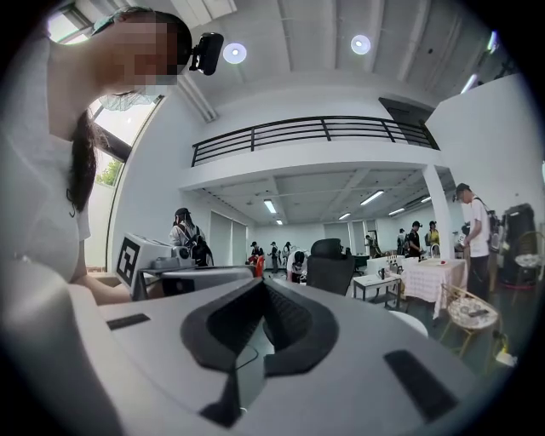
Estimate how far from the lens the spot at (353, 183) is. In feet, please. Return JSON.
Answer:
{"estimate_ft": 8.5}
Which of the spot at (339, 217) and the spot at (319, 187) is at the greater distance from the camera? Return JSON.
Answer:
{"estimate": "spot at (339, 217)"}
how far behind the spot at (370, 261), depth-wise, is the spot at (318, 232)? In feet, please. Return JSON.
Answer:
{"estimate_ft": 4.1}
